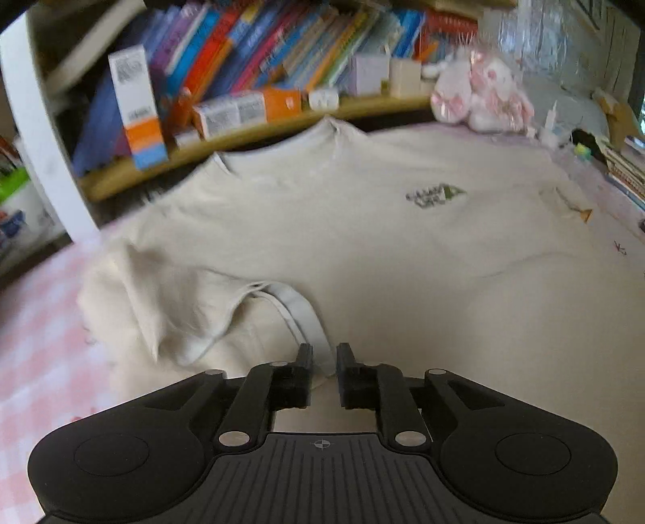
How far does the point at (422,185) lie from the point of view of this shot in meters?
Answer:
0.304 meters
Are the camera and the point at (473,88) separated by more than 0.81 meters? Yes or no?
Answer:
No
How far from the camera would you say the point at (450,303) is in meters?
Answer:
0.202 meters
